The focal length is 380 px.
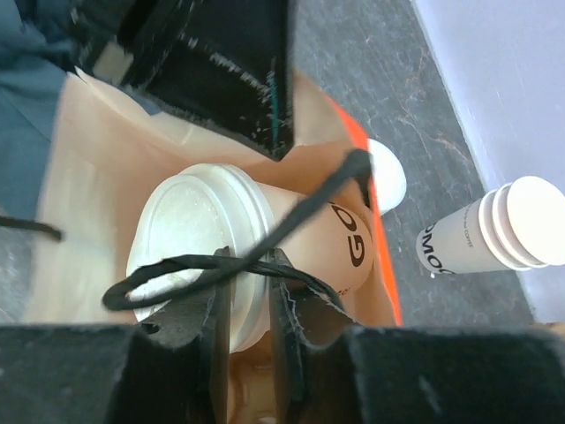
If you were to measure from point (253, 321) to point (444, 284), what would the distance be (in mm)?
420

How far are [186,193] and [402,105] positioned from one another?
485 mm

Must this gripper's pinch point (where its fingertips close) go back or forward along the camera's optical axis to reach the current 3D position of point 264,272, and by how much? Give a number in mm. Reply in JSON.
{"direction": "back", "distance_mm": 33}

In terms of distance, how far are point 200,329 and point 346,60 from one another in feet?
1.80

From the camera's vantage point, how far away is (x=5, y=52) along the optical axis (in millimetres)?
310

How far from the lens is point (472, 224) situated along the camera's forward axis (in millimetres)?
408

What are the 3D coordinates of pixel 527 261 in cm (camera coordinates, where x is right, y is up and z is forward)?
(23.4, -4.8, 38.1)

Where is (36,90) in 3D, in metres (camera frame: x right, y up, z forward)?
(-0.223, 0.110, 0.329)

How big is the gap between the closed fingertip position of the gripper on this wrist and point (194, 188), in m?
0.04

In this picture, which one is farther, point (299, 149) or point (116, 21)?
point (299, 149)

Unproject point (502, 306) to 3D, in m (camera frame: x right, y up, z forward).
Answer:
(0.292, -0.127, 0.527)

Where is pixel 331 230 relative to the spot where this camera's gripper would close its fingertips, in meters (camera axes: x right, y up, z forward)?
(0.036, 0.008, 0.040)

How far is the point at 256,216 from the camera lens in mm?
147

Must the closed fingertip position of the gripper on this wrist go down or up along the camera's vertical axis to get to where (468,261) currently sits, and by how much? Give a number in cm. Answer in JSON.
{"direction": "down", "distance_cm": 3.6}

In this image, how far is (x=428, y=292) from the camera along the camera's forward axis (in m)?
0.48

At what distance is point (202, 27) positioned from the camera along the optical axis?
0.390 ft

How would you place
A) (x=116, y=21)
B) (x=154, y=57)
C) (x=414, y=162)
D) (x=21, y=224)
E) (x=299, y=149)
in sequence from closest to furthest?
1. (x=116, y=21)
2. (x=154, y=57)
3. (x=299, y=149)
4. (x=21, y=224)
5. (x=414, y=162)

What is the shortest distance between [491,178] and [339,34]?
31.3 centimetres

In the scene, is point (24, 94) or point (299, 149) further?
point (24, 94)

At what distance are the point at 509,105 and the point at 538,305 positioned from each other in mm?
284

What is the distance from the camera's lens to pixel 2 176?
1.047 ft

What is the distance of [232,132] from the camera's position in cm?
15.5

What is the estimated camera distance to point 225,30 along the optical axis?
4.86 inches

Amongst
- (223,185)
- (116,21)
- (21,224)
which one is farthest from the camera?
(21,224)

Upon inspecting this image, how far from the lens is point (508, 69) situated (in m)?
0.56

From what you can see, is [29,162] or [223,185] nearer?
[223,185]

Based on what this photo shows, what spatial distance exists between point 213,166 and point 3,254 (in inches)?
10.65
